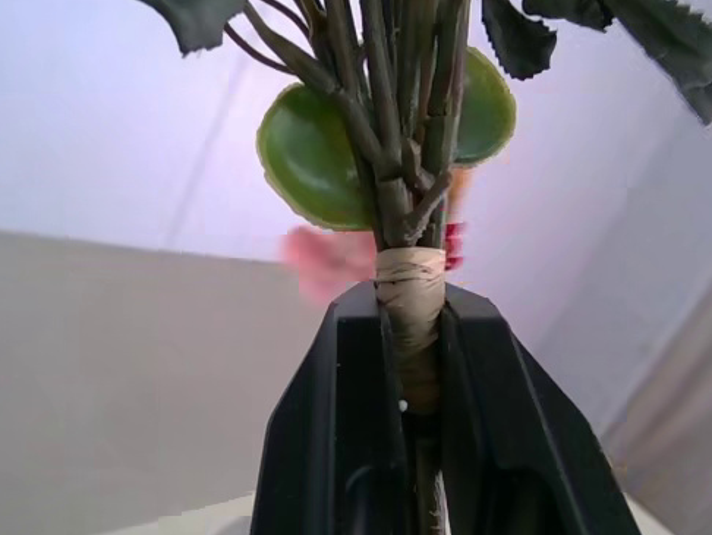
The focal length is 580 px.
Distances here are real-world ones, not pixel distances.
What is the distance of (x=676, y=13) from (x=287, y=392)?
9.9 centimetres

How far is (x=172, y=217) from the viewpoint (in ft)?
2.431

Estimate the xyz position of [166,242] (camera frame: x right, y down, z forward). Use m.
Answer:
(-0.250, -0.033, 0.755)

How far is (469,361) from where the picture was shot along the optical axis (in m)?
0.074

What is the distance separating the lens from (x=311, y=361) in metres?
0.077

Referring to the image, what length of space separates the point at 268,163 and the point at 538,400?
0.060 m

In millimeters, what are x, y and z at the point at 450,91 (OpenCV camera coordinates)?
(15, -28, 91)

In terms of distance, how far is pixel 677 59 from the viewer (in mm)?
107

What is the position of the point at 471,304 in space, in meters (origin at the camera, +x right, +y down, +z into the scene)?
(0.018, 0.006, 0.089)

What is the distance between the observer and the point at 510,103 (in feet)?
0.368

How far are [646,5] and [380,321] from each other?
0.262ft

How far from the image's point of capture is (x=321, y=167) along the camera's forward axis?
0.095 meters

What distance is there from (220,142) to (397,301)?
68.0 cm

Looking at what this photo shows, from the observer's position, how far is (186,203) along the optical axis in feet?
2.439

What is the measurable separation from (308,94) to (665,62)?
0.225 ft

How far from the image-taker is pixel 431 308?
3.50 inches

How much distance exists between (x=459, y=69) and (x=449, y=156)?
0.047 feet

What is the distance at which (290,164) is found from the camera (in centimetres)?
9.8
